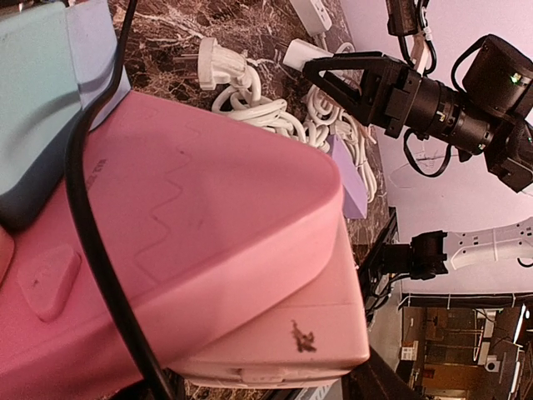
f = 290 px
Would moving the gripper 30 centimeters in its pointing direction leave it still before the plug at (311, 12)? Reply YES or NO.
Answer: YES
Where is the plug at (311, 12) left-right relative to the gripper fingers, and how far?
Answer: 7.4 centimeters right, approximately.
